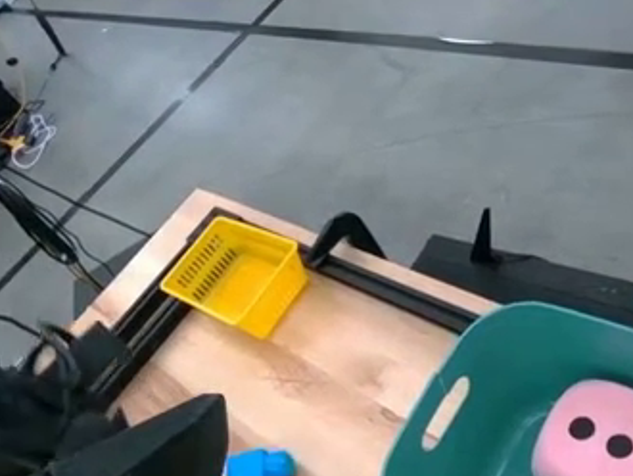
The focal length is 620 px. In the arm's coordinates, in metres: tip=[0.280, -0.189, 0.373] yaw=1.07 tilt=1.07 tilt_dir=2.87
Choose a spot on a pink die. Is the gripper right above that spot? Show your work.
Pink die: at (605, 473)
Where the gripper would land: below the image
Gap right in the image ≈ 0.010 m
Gap up in the image ≈ 0.116 m
Image right, in the arm's axes = (cos(yaw), sin(yaw)) = (cos(1.07), sin(1.07)) = (0.480, 0.877)
Image up, in the arm's axes = (-sin(yaw), cos(yaw)) = (-0.877, 0.480)
Move = gap right · image right + gap up · image up = 0.010 · (0.480, 0.877) + 0.116 · (-0.877, 0.480) = (-0.097, 0.064) m
Target = tip + move = (0.280, -0.189) + (-0.097, 0.064) = (0.183, -0.125) m
Length of the move = √((-0.097)² + 0.064²) = 0.116 m
Lined up (within 0.02 m)? 0.116 ≥ 0.02, so no
